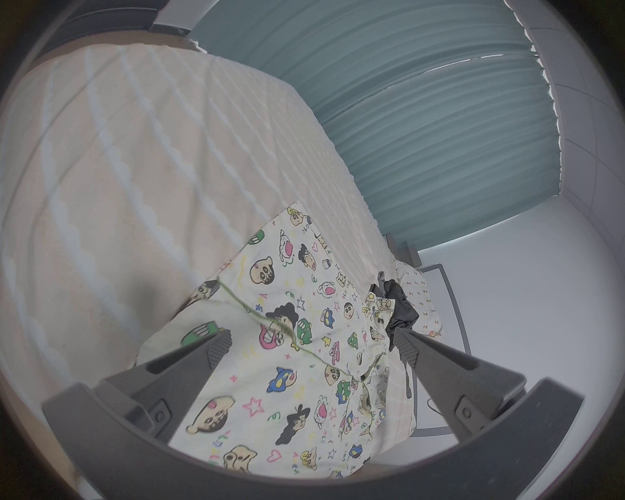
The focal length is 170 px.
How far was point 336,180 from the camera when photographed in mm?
753

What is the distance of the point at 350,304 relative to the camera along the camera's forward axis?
423 millimetres

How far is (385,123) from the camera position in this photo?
106.8 centimetres

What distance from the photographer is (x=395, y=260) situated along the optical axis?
1466 millimetres

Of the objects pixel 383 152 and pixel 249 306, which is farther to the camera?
pixel 383 152

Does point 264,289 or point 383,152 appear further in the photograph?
point 383,152

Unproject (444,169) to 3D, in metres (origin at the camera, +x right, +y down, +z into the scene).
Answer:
(1.186, -0.714, 1.167)

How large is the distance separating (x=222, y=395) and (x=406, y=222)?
6.305ft

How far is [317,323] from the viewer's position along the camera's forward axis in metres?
0.30

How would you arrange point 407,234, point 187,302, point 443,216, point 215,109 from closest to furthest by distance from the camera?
point 187,302 < point 215,109 < point 443,216 < point 407,234

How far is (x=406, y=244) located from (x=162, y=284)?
2.14 metres

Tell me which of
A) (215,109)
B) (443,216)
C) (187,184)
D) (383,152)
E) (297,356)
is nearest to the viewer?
(187,184)

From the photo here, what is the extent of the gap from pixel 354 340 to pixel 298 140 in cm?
65.2

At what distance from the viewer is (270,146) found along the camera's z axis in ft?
1.20

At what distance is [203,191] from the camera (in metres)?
0.19

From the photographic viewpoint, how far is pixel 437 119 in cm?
91.7

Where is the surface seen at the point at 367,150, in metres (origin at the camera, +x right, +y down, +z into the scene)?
(0.464, -0.832, 1.248)

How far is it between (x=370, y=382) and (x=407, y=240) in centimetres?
176.7

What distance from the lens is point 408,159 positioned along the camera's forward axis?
1208 millimetres

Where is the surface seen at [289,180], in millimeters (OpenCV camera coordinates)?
(-53, -168, 388)

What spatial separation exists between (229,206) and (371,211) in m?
1.62

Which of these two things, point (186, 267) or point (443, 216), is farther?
point (443, 216)

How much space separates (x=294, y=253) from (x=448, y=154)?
1.65m
